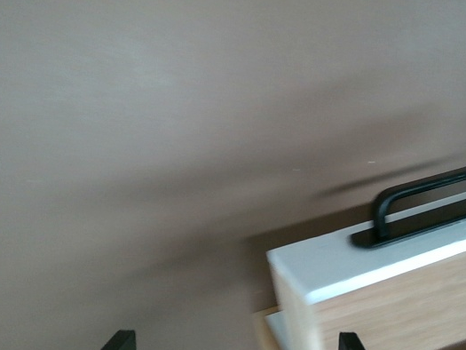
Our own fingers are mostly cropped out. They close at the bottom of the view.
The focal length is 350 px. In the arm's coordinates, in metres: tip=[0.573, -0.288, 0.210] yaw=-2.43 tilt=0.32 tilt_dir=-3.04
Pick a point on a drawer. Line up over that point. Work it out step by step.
Drawer: pixel (398, 258)
Spot straight below the gripper: (196, 216)
Offset right in the picture ≈ 0.125 m
Offset up in the picture ≈ 0.004 m
Picture right, in the arm's axes = (cos(yaw), sin(yaw)) = (cos(-2.43), sin(-2.43)) = (-0.757, -0.653)
Picture up, in the arm's axes = (-sin(yaw), cos(yaw)) = (0.653, -0.757)
Move = offset right * picture right + offset up * picture up = 0.125 * (-0.757, -0.653) + 0.004 * (0.653, -0.757) = (-0.092, -0.085) m
Goal = tip + move = (0.573, -0.288) + (-0.092, -0.085) = (0.481, -0.373) m
Distance to move = sqrt((-0.092)^2 + (-0.085)^2) = 0.125 m
Lined up to begin with (within 0.02 m)? 0.125 >= 0.02, so no
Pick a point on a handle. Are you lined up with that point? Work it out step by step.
Handle: pixel (452, 179)
Spot straight below the gripper: (196, 216)
Offset right in the picture ≈ 0.193 m
Offset up in the picture ≈ 0.050 m
Picture right, in the arm's axes = (cos(yaw), sin(yaw)) = (cos(-2.43), sin(-2.43)) = (-0.757, -0.653)
Picture up, in the arm's axes = (-sin(yaw), cos(yaw)) = (0.653, -0.757)
Move = offset right * picture right + offset up * picture up = 0.193 * (-0.757, -0.653) + 0.050 * (0.653, -0.757) = (-0.113, -0.164) m
Goal = tip + move = (0.573, -0.288) + (-0.113, -0.164) = (0.460, -0.452) m
Distance to move = sqrt((-0.113)^2 + (-0.164)^2) = 0.199 m
Lined up (within 0.02 m)? 0.199 >= 0.02, so no
